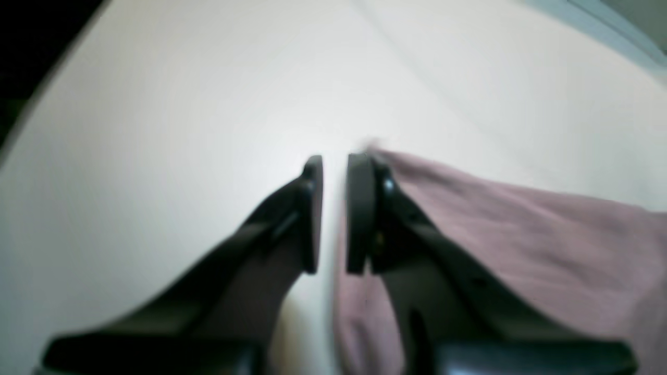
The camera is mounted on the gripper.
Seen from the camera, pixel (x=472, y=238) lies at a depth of 26 cm.
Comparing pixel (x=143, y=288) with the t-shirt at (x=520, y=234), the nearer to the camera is pixel (x=143, y=288).
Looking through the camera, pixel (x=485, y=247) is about 25 cm away.
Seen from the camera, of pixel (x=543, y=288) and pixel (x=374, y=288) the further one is pixel (x=543, y=288).
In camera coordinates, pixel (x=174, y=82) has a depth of 25 cm.
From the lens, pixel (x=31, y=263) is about 18 cm away.
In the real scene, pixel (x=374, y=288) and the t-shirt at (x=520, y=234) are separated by 16 cm, point to point.
